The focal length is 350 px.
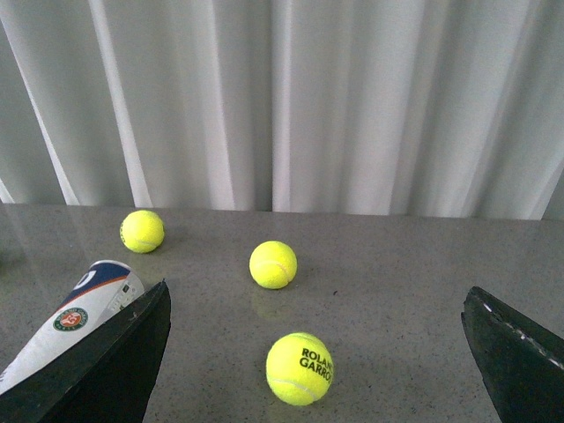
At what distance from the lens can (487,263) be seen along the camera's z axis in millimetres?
576

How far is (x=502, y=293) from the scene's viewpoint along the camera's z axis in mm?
511

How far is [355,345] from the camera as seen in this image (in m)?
0.425

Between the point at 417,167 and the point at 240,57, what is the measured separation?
0.395 meters

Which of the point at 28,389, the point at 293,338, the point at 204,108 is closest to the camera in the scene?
the point at 28,389

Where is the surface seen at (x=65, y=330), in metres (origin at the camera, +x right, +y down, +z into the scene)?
(-0.218, 0.115, 0.350)

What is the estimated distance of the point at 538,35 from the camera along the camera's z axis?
54.6 centimetres

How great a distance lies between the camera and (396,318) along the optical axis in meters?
0.465

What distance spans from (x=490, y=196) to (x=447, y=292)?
31.8cm

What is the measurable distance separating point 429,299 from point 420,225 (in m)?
0.212

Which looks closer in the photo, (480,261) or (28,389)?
(28,389)

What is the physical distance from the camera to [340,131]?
0.649 metres

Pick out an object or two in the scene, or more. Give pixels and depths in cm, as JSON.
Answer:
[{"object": "tennis can", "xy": [74, 322], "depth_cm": 36.0}]

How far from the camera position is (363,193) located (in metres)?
0.693

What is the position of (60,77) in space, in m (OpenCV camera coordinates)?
(-0.378, -0.235, 0.592)

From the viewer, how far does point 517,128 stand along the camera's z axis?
637 mm

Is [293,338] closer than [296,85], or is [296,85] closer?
[293,338]

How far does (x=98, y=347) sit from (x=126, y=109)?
0.602m
